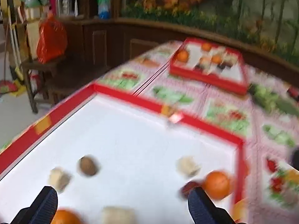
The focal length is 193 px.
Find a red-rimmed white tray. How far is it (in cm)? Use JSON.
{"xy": [205, 124], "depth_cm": 26.9}
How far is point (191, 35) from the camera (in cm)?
110.1
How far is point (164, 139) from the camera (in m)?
0.27
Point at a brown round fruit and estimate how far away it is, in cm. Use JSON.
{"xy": [88, 165], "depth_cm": 20.2}
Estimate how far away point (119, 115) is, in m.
0.30
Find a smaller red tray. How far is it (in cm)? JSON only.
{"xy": [209, 81], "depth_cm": 40.6}
